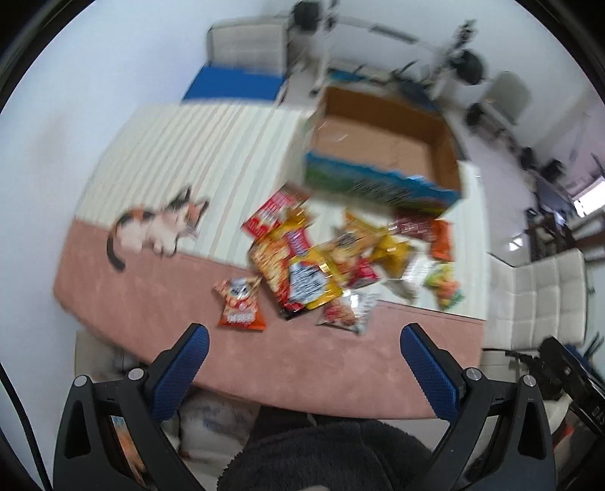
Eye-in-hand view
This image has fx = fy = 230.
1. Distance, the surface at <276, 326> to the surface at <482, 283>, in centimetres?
48.5
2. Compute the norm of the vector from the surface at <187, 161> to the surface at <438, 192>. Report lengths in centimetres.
56.0
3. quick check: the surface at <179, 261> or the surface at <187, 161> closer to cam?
surface at <179, 261>
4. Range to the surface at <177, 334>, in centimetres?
38.1
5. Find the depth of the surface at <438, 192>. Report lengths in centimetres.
37.0
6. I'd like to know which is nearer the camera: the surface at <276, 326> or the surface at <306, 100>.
surface at <276, 326>
